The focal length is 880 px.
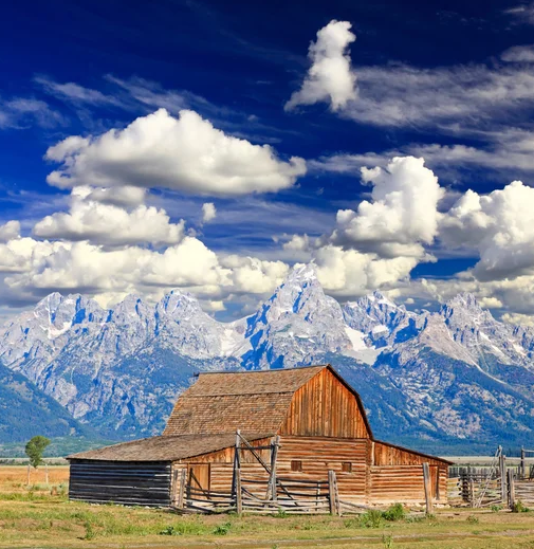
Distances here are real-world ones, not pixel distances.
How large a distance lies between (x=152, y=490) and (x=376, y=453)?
17.3m

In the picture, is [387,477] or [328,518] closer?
[328,518]

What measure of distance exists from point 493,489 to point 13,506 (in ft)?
110

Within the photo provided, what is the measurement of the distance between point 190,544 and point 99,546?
127 inches

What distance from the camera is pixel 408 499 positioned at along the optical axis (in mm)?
61520

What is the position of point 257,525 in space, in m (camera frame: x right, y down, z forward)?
(-0.42, 11.04, 38.64)

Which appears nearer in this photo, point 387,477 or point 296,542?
point 296,542

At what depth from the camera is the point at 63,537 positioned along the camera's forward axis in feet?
104

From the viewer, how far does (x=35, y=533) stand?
3210cm

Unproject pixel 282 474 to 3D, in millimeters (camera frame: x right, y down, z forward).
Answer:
(1005, 12680, 55608)

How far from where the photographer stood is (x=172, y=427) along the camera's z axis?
207 feet

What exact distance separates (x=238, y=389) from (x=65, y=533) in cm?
3035

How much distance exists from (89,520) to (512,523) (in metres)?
19.6

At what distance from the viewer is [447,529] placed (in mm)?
37197

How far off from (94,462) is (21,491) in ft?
38.4

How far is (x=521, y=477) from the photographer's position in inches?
2566

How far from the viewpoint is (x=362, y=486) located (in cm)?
5915

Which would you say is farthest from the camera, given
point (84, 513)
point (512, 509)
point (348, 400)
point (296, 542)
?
point (348, 400)

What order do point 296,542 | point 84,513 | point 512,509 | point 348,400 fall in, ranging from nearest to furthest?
point 296,542 < point 84,513 < point 512,509 < point 348,400

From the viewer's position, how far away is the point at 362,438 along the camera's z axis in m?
60.2

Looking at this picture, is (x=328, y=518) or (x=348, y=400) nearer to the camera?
(x=328, y=518)

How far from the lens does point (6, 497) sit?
50.1 m

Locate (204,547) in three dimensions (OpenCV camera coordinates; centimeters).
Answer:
(-208, 912, 2934)
